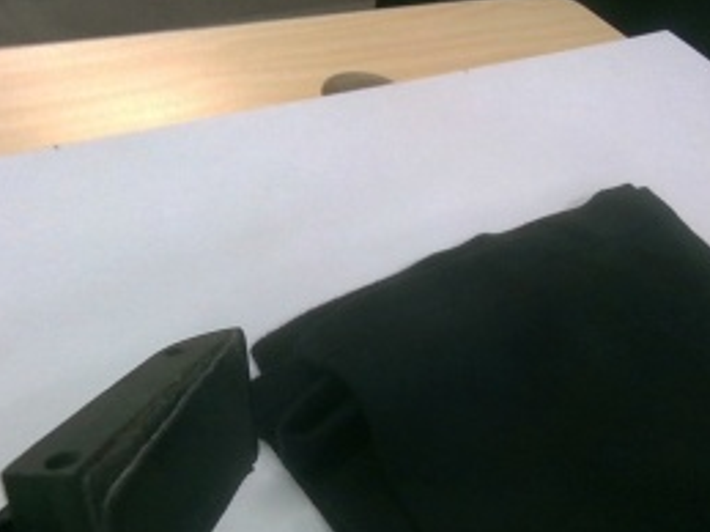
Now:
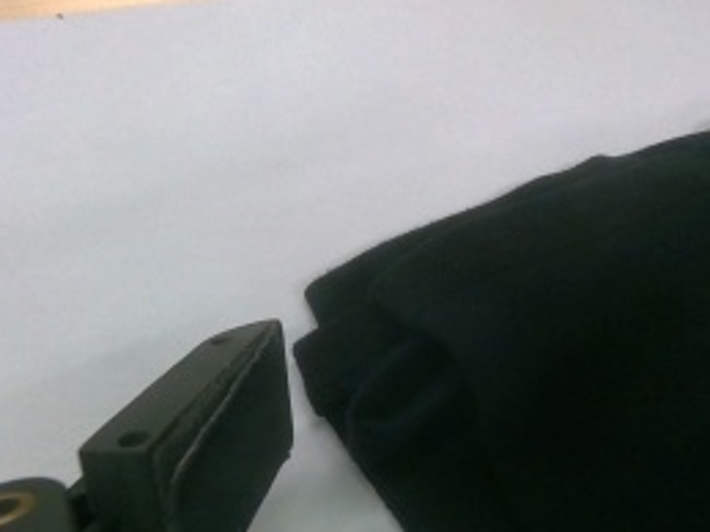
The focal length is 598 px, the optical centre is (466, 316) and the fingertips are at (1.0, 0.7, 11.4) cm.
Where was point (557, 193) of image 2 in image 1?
[440, 267]
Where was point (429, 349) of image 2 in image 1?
[336, 385]
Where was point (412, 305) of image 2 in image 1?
[322, 355]
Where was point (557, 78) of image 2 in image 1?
[455, 171]
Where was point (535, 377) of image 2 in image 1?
[419, 402]
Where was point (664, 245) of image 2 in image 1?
[522, 302]
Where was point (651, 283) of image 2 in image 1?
[509, 331]
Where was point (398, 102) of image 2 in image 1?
[326, 199]
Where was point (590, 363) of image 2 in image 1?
[461, 391]
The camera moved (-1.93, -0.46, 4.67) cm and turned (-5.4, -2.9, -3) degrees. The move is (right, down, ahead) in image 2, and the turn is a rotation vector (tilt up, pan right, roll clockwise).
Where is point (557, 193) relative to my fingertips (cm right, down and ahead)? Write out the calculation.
Match in image 1: (440, 267)
Lens distortion: small
With the camera's turn undone = (440, 267) rotated by (5.4, 2.9, 3) degrees = (474, 209)
Shift in x = 474 - 557 = -83 px
Pixels from centre = 474 - 466 = 8 px
Depth = (focal length * move right - pixels from centre * move ahead) / shift = (598 * (-1.93) - 8 * 4.67) / (-83) = (-1154.14 - 37.36) / (-83) = -1191.5 / (-83) = 14.4 cm
Right of the camera = (x - centre x) * depth / focal length = (557 - 466) * 14.4 / 598 = 2.2 cm
Down from the camera = (y - centre y) * depth / focal length = (193 - 316) * 14.4 / 598 = -3.0 cm
From the fingertips = (right, down, depth) - fingertips = (2.2, -3.0, 14.4) - (1.0, 0.7, 11.4) = (1.2, -3.7, 3.0) cm
Between the fingers? no
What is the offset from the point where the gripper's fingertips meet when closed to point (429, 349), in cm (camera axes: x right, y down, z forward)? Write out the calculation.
Match in image 1: (336, 385)
Lens distortion: small
With the camera's turn undone = (336, 385) rotated by (5.4, 2.9, 3) degrees = (366, 322)
Shift in x = 366 - 429 = -63 px
Pixels from centre = 366 - 466 = -100 px
Depth = (focal length * move right - pixels from centre * move ahead) / shift = (598 * (-1.93) - (-100) * 4.67) / (-63) = (-1154.14 - (-467)) / (-63) = -687.14 / (-63) = 10.9 cm
Right of the camera = (x - centre x) * depth / focal length = (429 - 466) * 10.9 / 598 = -0.7 cm
Down from the camera = (y - centre y) * depth / focal length = (349 - 316) * 10.9 / 598 = 0.6 cm
From the fingertips = (right, down, depth) - fingertips = (-0.7, 0.6, 10.9) - (1.0, 0.7, 11.4) = (-1.7, -0.1, -0.5) cm
Between the fingers? yes
